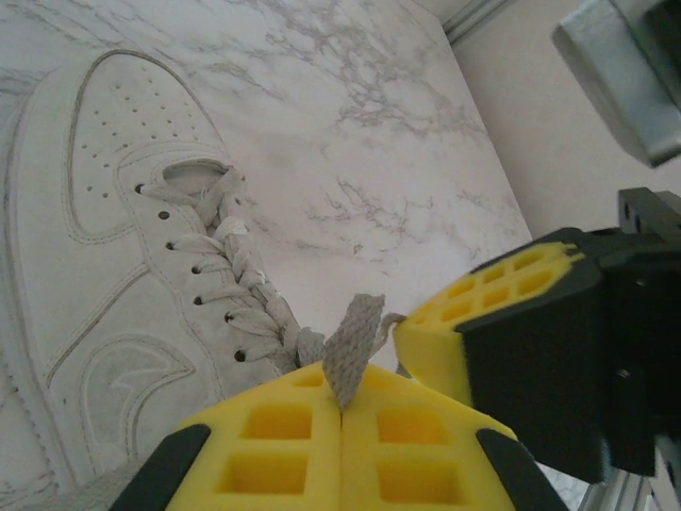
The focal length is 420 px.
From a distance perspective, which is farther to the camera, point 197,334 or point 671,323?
point 197,334

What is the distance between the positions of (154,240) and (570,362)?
0.135 meters

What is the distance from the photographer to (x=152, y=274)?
0.471 feet

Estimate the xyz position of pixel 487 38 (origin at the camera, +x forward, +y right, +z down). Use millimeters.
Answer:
(712, 257, -371)

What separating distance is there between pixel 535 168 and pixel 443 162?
0.257 metres

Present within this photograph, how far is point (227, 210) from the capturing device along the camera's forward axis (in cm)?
16.0

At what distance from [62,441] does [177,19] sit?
27.1 cm

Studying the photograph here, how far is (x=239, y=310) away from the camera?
13.0cm

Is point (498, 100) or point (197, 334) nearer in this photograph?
point (197, 334)

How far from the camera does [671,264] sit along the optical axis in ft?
0.307

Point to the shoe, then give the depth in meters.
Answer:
(106,265), 0.145 meters

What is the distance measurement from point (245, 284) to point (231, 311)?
0.038 ft

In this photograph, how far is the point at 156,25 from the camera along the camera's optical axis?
0.270m

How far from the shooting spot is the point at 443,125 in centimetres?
55.0

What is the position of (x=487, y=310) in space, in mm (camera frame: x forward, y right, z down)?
(115, 41, 16)

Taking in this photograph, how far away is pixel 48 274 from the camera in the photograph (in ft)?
0.477

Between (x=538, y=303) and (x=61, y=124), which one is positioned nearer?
(x=538, y=303)

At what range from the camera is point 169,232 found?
150 millimetres
